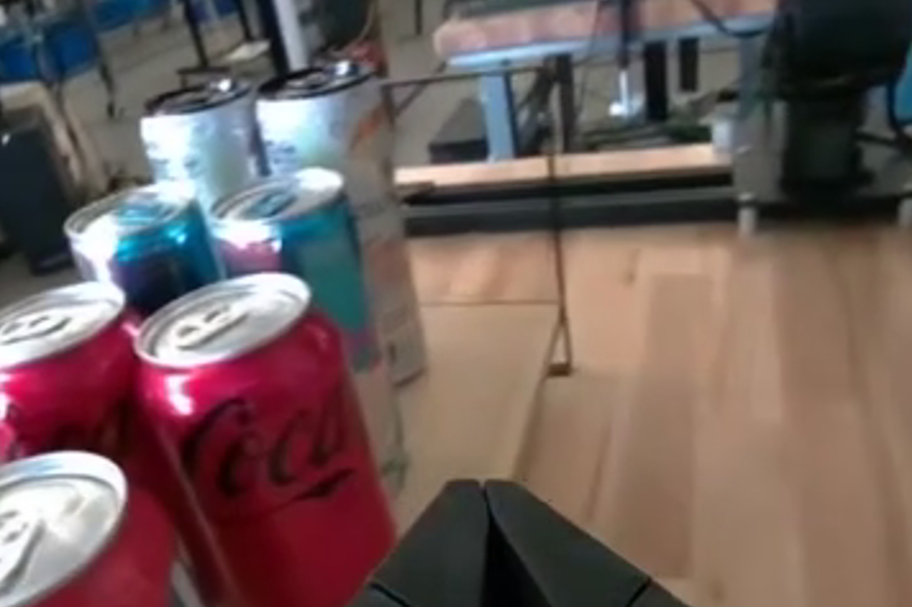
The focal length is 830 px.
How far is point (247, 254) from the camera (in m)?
0.30
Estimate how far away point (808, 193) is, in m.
0.62
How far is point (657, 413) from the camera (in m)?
0.46
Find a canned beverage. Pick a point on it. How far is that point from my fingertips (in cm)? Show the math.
Where the fingertips would meet: pixel (487, 523), depth: about 11.0 cm
Canned beverage: pixel (139, 239), depth: about 30.9 cm
Forward = object depth - fingertip depth = 30.9 - 11.0 = 19.9 cm
Right of the fingertips: about -11.1 cm
Down from the fingertips: about -7.1 cm
Straight-line distance = sqrt(forward^2 + right^2 + down^2) = sqrt(19.9^2 + (-11.1)^2 + (-7.1)^2) = 23.9 cm
